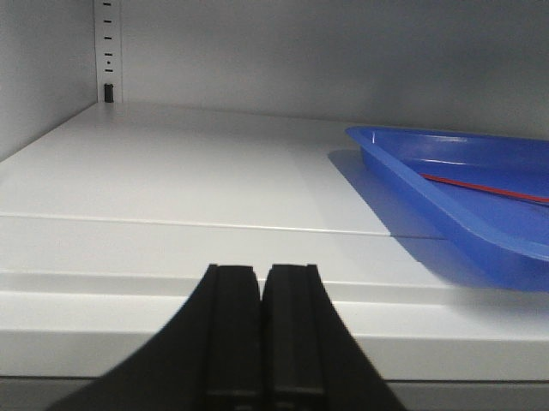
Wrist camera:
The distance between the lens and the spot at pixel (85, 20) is 50 centimeters.
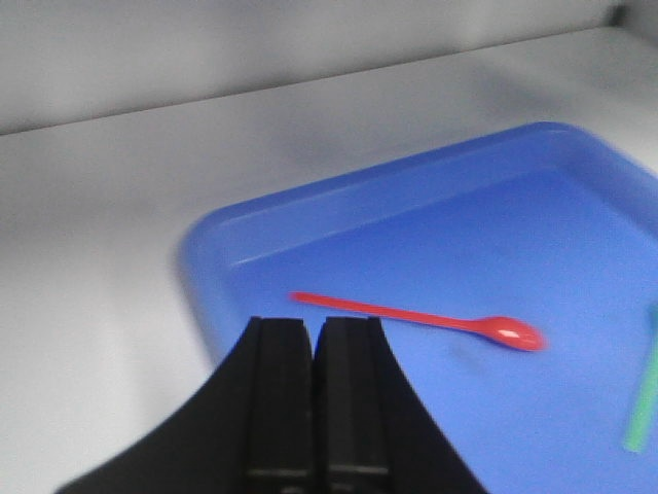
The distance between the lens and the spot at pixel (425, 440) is 8 centimeters.
